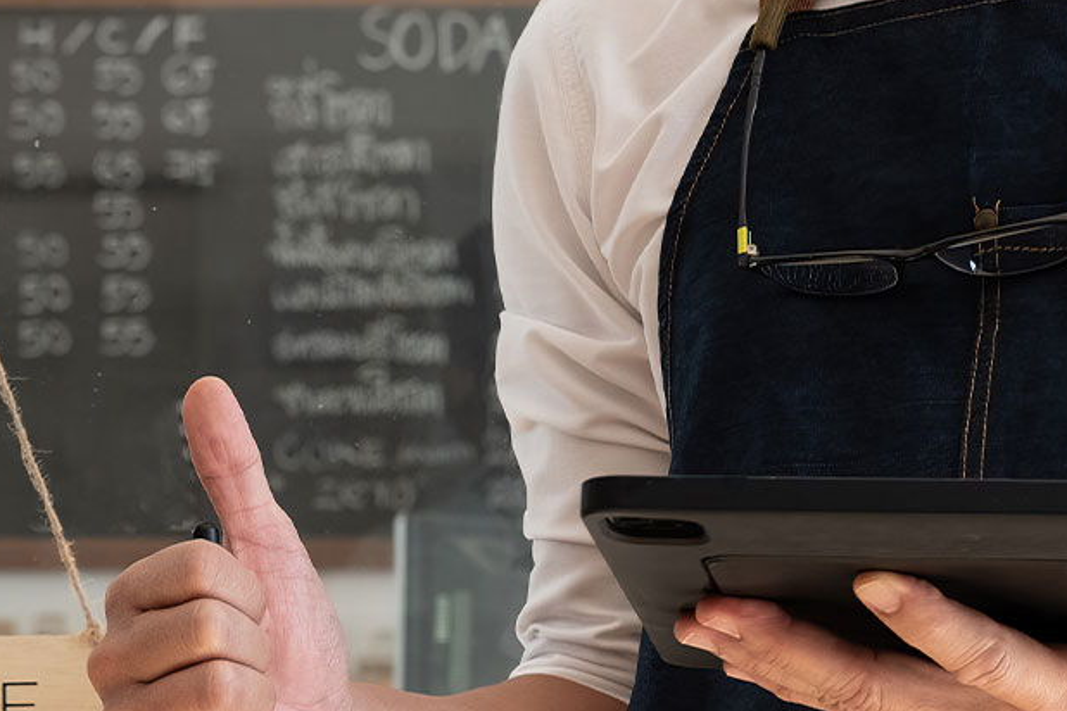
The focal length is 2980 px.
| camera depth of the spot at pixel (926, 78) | 1.2 metres |
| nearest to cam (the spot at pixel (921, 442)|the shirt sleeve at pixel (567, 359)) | the spot at pixel (921, 442) |
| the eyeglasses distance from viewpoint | 1.2 metres |
